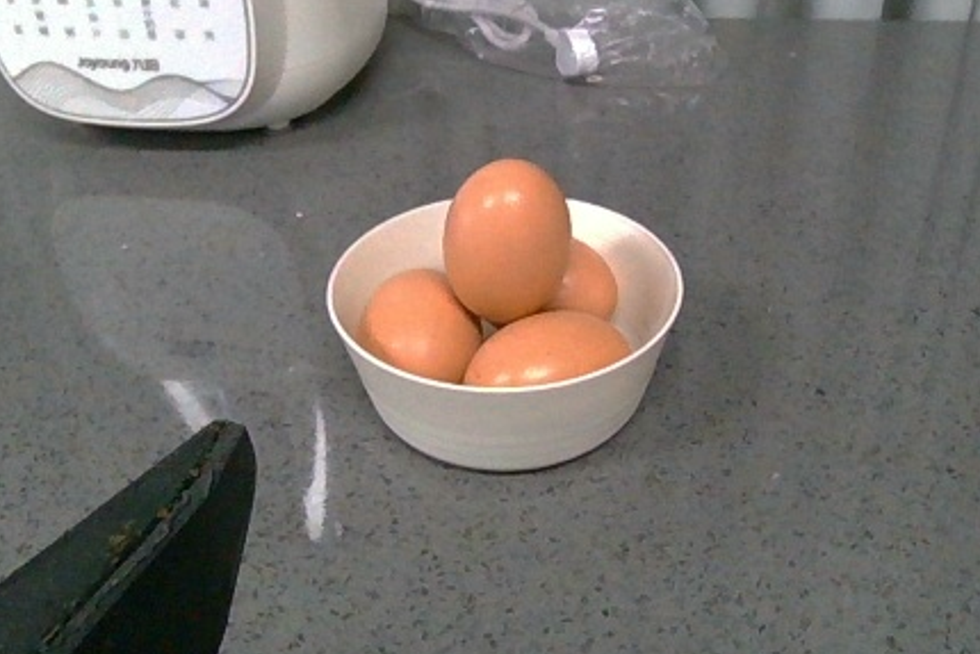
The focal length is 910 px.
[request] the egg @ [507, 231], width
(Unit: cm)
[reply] 4.1 centimeters
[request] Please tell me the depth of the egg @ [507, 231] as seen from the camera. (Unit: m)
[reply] 0.286 meters
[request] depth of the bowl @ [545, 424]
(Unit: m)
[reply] 0.277 meters
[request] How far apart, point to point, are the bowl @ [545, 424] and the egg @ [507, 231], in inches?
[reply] 2.4 inches
